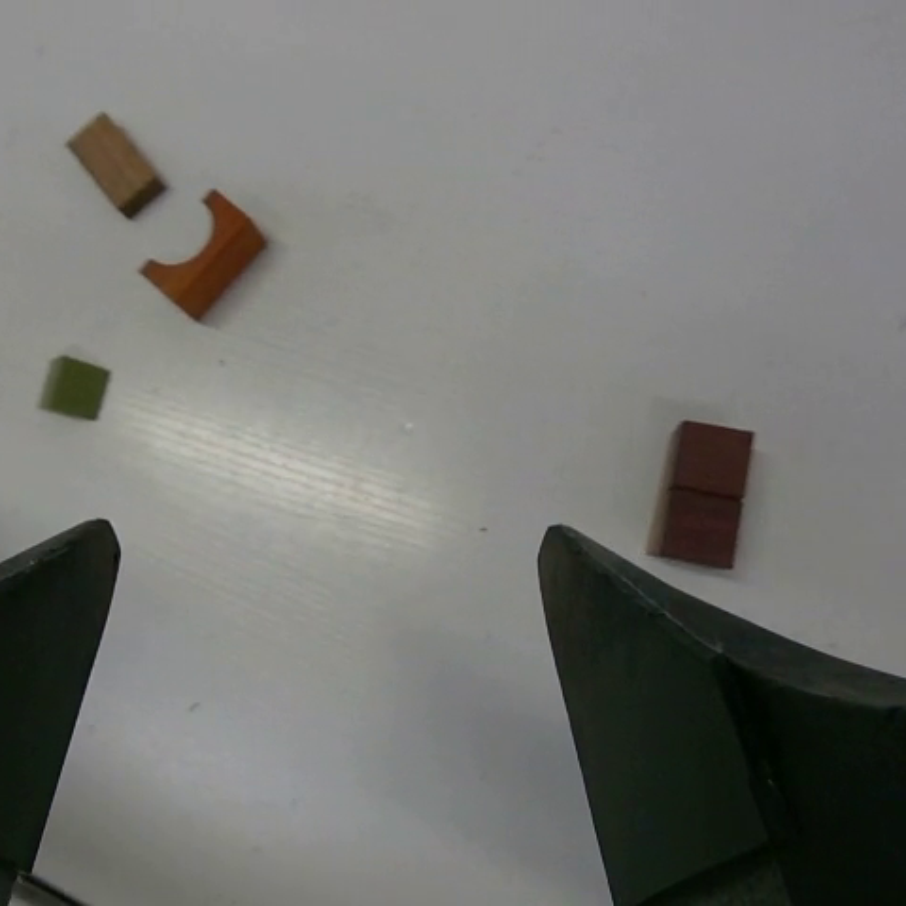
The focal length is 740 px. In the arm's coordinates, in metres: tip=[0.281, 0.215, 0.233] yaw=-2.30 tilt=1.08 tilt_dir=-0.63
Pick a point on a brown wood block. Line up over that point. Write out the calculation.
Brown wood block: pixel (106, 151)
Spot straight below the gripper: (429, 574)
Gap right in the picture ≈ -0.179 m
Gap up in the picture ≈ 0.240 m
Picture right, in the arm's axes = (cos(yaw), sin(yaw)) = (cos(-2.30), sin(-2.30)) = (-0.666, -0.746)
Picture up, in the arm's axes = (-sin(yaw), cos(yaw)) = (0.746, -0.666)
Move = gap right × picture right + gap up × picture up = -0.179 × (-0.666, -0.746) + 0.240 × (0.746, -0.666) = (0.298, -0.026) m
Target = tip + move = (0.281, 0.215) + (0.298, -0.026) = (0.579, 0.189) m
Length of the move = √(0.298² + (-0.026)²) = 0.299 m
Lined up before the move (within 0.02 m)? 0.299 ≥ 0.02, so no
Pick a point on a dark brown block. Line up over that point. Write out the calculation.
Dark brown block: pixel (699, 529)
Spot straight below the gripper: (429, 574)
Gap right in the picture ≈ 0.120 m
Gap up in the picture ≈ 0.017 m
Picture right, in the arm's axes = (cos(yaw), sin(yaw)) = (cos(-2.30), sin(-2.30)) = (-0.666, -0.746)
Picture up, in the arm's axes = (-sin(yaw), cos(yaw)) = (0.746, -0.666)
Move = gap right × picture right + gap up × picture up = 0.120 × (-0.666, -0.746) + 0.017 × (0.746, -0.666) = (-0.067, -0.101) m
Target = tip + move = (0.281, 0.215) + (-0.067, -0.101) = (0.214, 0.114) m
Length of the move = √((-0.067)² + (-0.101)²) = 0.121 m
Lined up before the move (within 0.02 m)? 0.121 ≥ 0.02, so no
